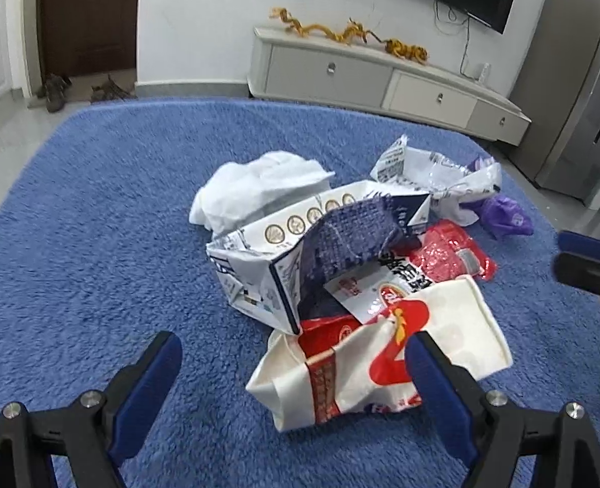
Order point (188, 9) and point (453, 29) by distance to the camera: which is closest?
A) point (188, 9)
B) point (453, 29)
=> A
Point (86, 139) further away than point (216, 12)?
A) No
B) Yes
=> A
How far does the camera sit from point (365, 174)?
A) 65.1 cm
B) 42.9 cm
C) 28.3 cm
=> C
what's the gap in depth from point (110, 402) to point (380, 55)
A) 42.3 cm
B) 71.3 cm
C) 120.2 cm
D) 202.4 cm
=> C
How far is point (216, 12) away from point (380, 55)?
A) 150.8 cm
B) 81.9 cm
=> B
